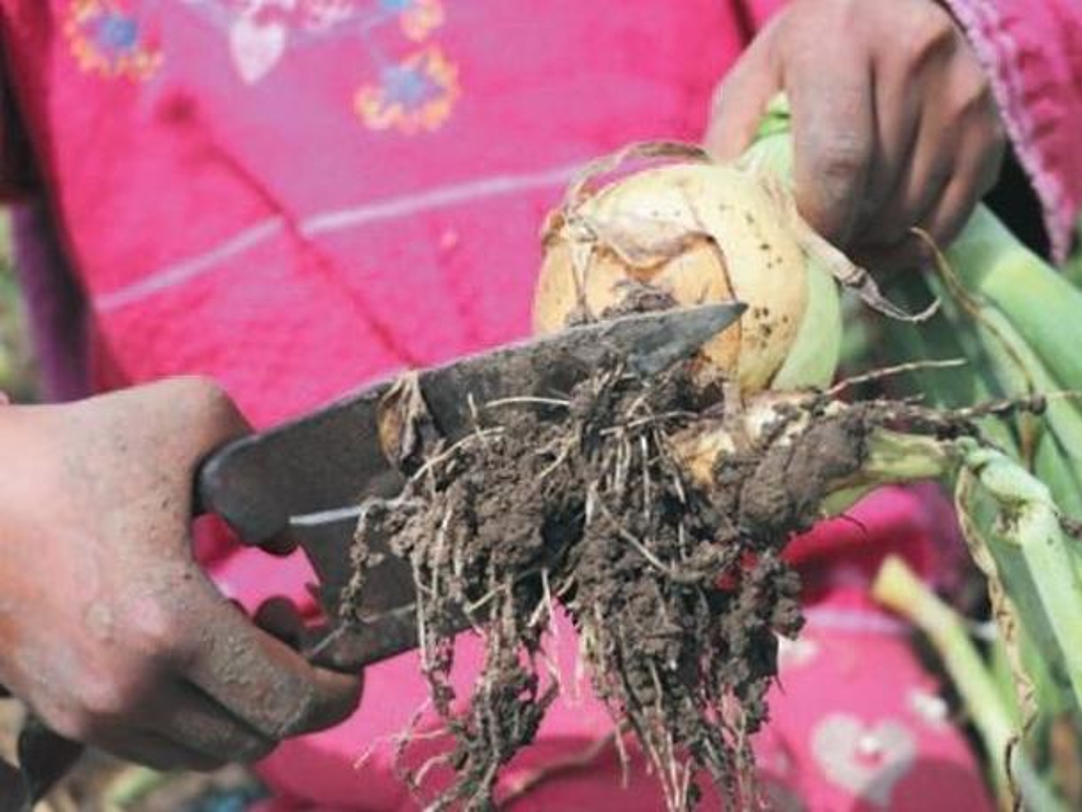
> Quick one: is the knife at column 355, row 463 under 0.12 meters wide?
Yes
> What depth would a depth sensor at the camera report for the knife at column 355, row 463 (m)?
Roughly 0.922 meters from the viewpoint.
